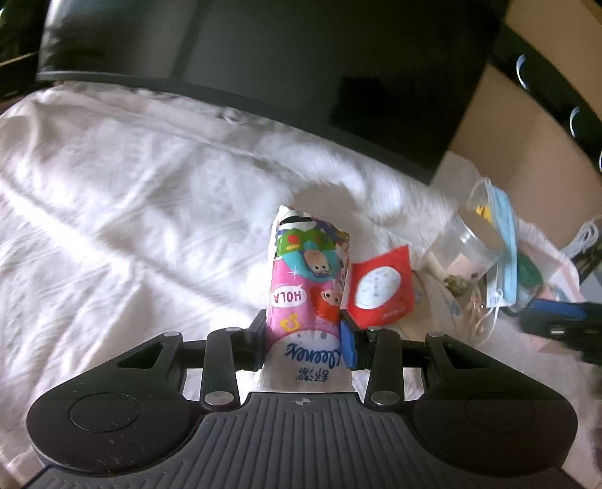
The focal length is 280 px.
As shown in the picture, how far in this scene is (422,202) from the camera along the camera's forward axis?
396 mm

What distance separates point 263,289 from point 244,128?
242 mm

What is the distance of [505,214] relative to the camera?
1.023 feet

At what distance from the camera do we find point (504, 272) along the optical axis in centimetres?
27.5

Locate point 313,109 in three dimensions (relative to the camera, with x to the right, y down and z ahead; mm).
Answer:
(15, -167, 311)

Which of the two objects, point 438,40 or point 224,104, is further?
point 224,104

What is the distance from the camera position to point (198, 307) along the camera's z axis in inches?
8.02

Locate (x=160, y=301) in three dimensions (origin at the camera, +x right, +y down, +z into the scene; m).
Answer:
(-0.109, 0.041, 0.198)

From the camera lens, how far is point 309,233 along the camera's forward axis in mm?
160

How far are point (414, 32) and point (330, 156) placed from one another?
0.213 meters

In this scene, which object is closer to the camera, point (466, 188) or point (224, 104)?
point (224, 104)

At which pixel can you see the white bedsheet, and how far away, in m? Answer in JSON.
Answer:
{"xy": [113, 211], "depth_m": 0.210}

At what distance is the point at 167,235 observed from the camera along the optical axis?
8.60 inches

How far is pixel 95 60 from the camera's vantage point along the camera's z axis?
28.6 centimetres

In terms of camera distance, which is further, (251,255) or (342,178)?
(342,178)

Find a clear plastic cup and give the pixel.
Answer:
[470,241]

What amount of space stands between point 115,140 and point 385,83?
1.049ft

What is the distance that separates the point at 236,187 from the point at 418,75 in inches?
9.58

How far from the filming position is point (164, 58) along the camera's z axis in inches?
11.35

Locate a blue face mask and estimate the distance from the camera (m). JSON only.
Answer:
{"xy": [510, 251], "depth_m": 0.289}

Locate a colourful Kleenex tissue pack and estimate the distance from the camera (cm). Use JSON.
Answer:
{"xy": [307, 286], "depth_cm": 13.9}
